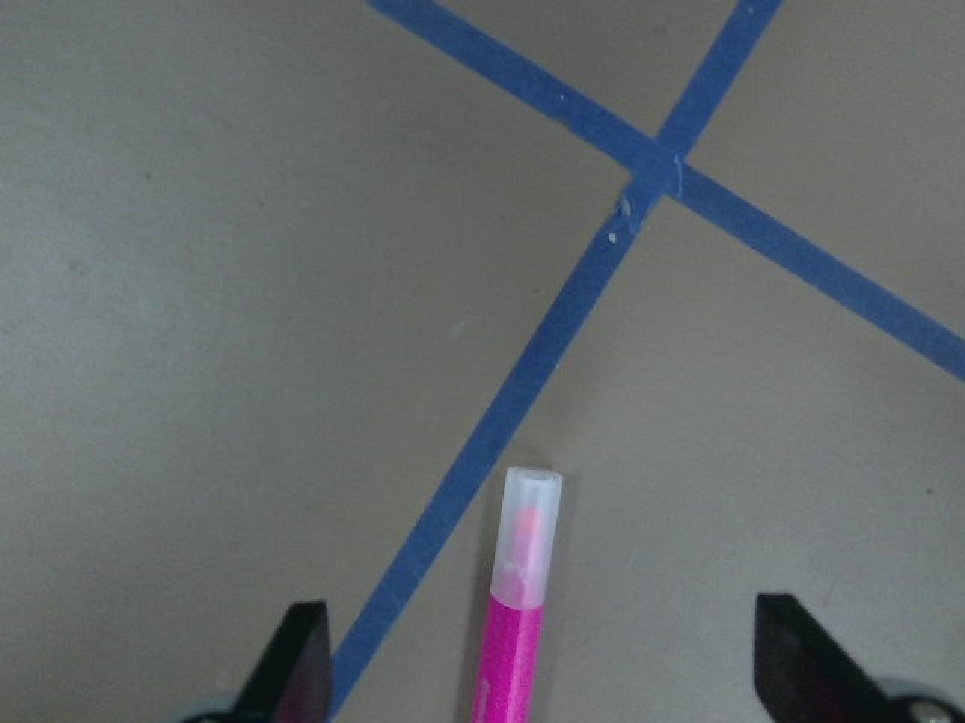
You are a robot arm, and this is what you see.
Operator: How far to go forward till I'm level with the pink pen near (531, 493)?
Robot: 2.9 centimeters
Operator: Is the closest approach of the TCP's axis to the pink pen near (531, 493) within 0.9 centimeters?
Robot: Nope
